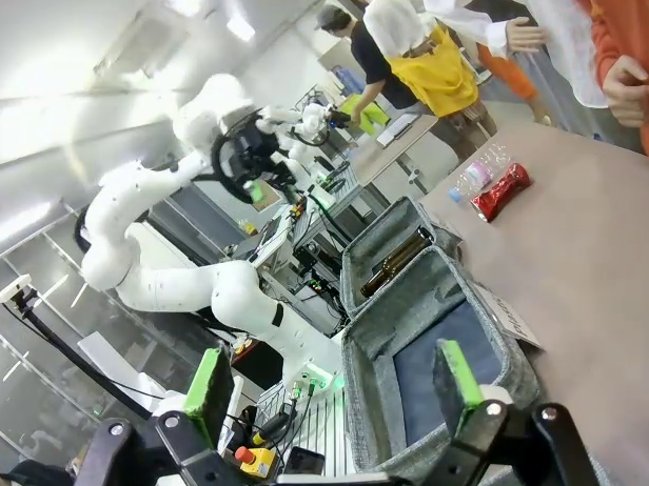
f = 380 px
[request] Which sits in front relative to the camera, the spot at pixel [90, 411] or the spot at pixel [543, 251]?
[reply] The spot at pixel [543, 251].
[request] In three-dimensional space, how far apart are the spot at pixel [543, 251] and the spot at pixel [397, 44]? Report lengths in m.
[reply] 2.05 meters.
[request] Would you say the spot at pixel [23, 400] sits under 5 meters away from the camera?
[reply] Yep.
[request] What's the distance to the spot at pixel [397, 44] from the camera position? Report lengths in m.
[reply] 2.13 meters.
[request] hey which is further back, the spot at pixel [218, 31] or the spot at pixel [411, 294]
[reply] The spot at pixel [218, 31].
